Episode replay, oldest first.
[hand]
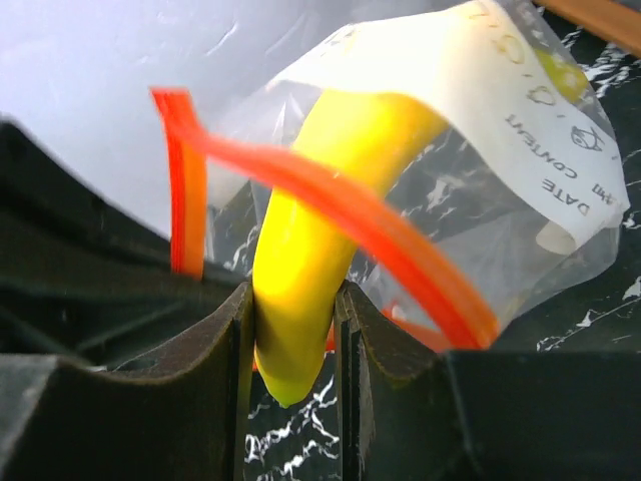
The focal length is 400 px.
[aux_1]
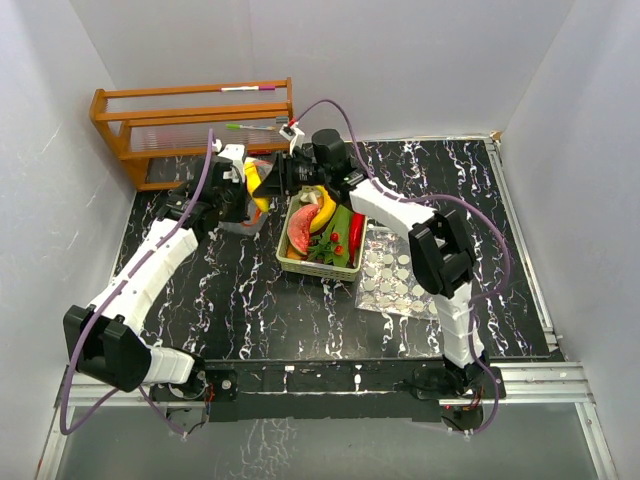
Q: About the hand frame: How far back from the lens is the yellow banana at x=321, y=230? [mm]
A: 118
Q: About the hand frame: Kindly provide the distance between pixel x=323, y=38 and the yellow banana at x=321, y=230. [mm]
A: 488
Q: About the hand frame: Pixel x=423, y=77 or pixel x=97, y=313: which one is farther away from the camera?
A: pixel x=97, y=313
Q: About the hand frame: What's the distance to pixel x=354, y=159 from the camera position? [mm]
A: 111
